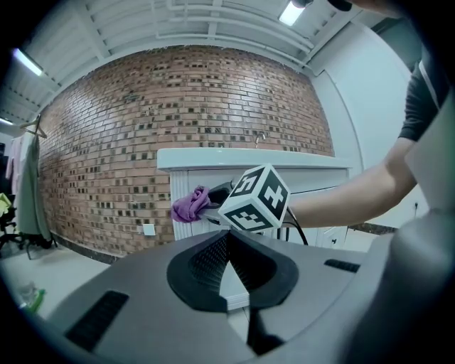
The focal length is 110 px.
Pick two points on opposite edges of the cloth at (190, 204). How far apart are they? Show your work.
Real size: about 5.6 cm
Opposite edges: (185, 196), (199, 217)
Apparent size = sqrt((199 - 185)^2 + (217 - 196)^2) = 25 px
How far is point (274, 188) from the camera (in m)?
0.13
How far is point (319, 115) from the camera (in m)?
1.11
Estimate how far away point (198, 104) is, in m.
0.76
